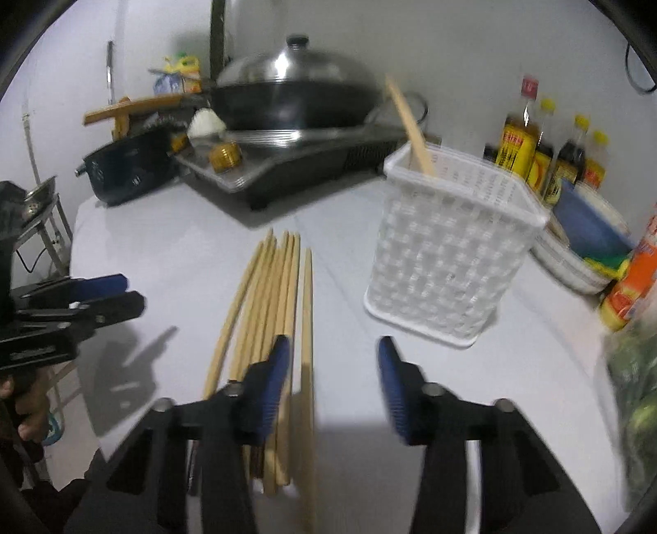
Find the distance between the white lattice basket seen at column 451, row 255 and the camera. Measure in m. 0.133
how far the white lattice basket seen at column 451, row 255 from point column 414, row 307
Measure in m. 0.052
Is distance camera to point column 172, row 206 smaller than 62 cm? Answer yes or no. yes
